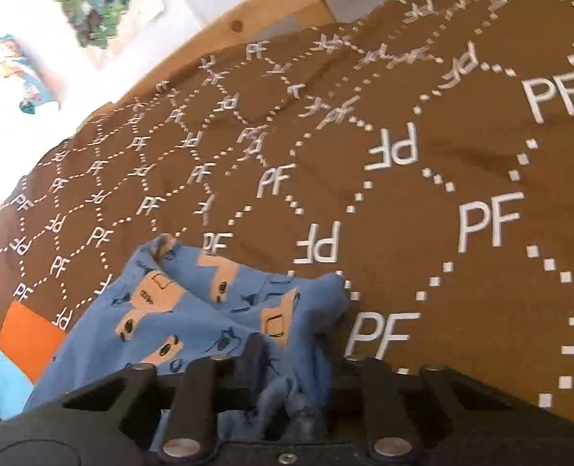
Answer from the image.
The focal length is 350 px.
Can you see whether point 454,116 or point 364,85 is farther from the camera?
point 364,85
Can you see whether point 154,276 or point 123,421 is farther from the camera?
point 154,276
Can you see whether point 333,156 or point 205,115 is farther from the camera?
point 205,115
